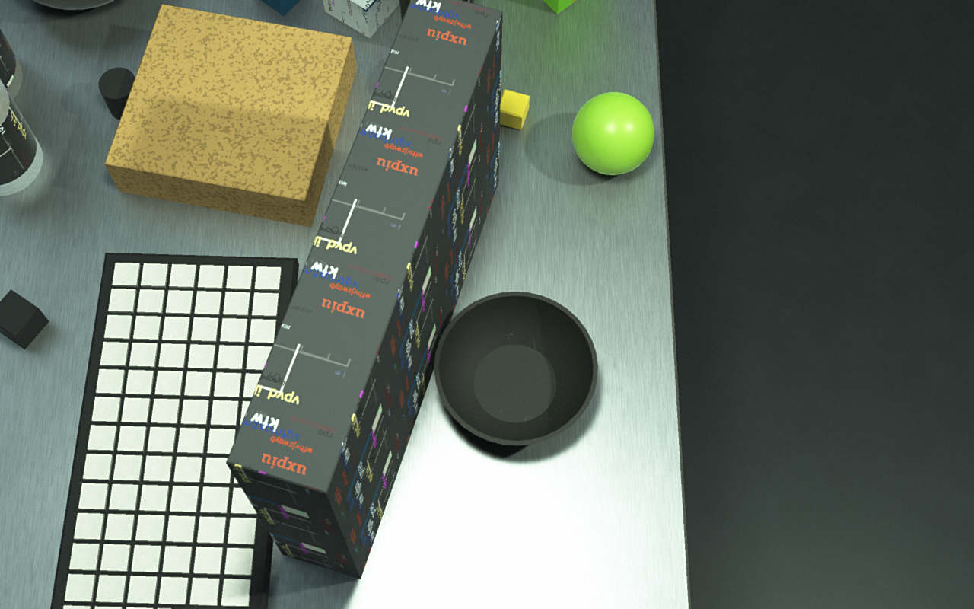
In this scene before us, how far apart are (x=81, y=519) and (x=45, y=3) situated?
1.237 feet

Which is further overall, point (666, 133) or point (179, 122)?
point (666, 133)

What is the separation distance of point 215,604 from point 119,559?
0.220 feet

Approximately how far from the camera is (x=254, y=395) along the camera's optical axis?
26.41 inches

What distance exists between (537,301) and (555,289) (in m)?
0.042

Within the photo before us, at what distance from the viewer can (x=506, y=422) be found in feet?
2.871

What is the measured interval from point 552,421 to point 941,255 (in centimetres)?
103.9

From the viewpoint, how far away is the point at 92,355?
882 millimetres

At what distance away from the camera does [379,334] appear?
2.243ft

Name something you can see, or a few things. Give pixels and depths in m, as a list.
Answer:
- box (233, 115): 0.922 m
- cube (514, 109): 0.951 m

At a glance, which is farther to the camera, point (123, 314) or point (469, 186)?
point (123, 314)

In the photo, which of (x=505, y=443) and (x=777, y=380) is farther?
(x=777, y=380)

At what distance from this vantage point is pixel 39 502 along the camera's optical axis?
85.8cm

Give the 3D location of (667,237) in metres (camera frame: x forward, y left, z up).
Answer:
(0.934, -0.125, 0.047)

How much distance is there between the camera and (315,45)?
3.098 ft

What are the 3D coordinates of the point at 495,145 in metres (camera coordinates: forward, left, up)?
(0.883, -0.006, 0.104)

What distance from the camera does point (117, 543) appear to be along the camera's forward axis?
0.834 meters

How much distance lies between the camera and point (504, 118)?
3.141 ft
